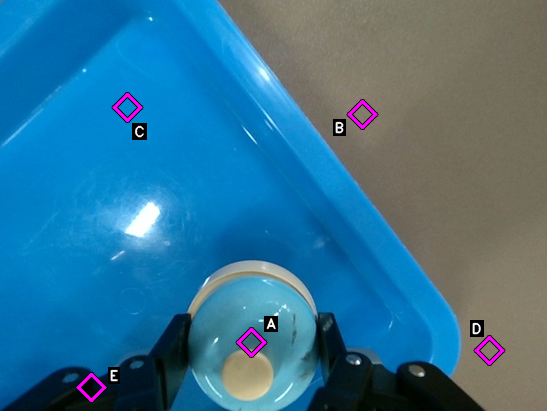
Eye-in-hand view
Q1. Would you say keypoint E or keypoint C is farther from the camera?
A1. Keypoint C.

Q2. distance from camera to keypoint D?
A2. 7.9 inches.

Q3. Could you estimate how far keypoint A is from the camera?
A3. 4.9 inches.

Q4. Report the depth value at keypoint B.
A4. 6.9 inches.

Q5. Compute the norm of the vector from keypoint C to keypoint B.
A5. 4.8 inches.

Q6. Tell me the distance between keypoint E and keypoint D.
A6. 8.4 inches.

